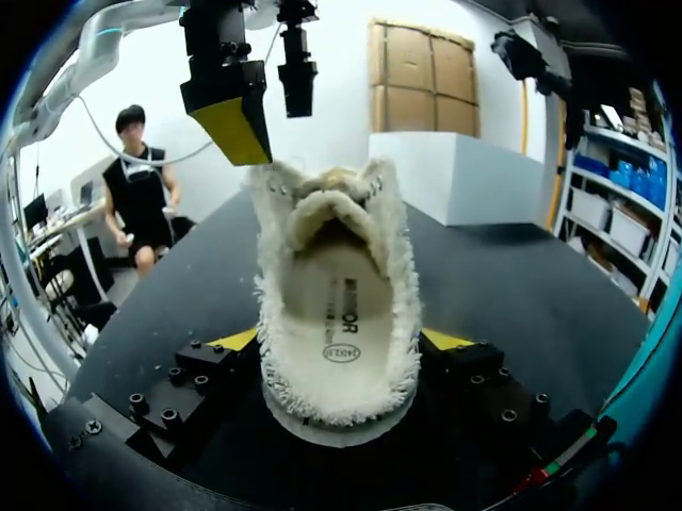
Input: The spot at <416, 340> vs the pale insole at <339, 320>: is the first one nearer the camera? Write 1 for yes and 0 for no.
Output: 1
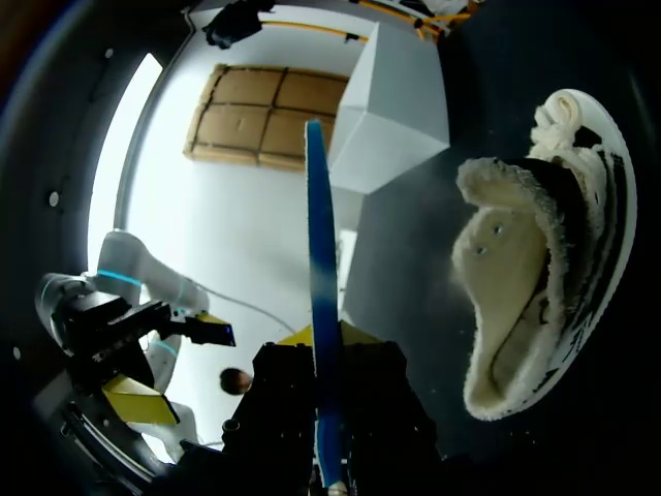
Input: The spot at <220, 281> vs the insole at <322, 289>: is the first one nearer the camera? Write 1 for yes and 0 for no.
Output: 0
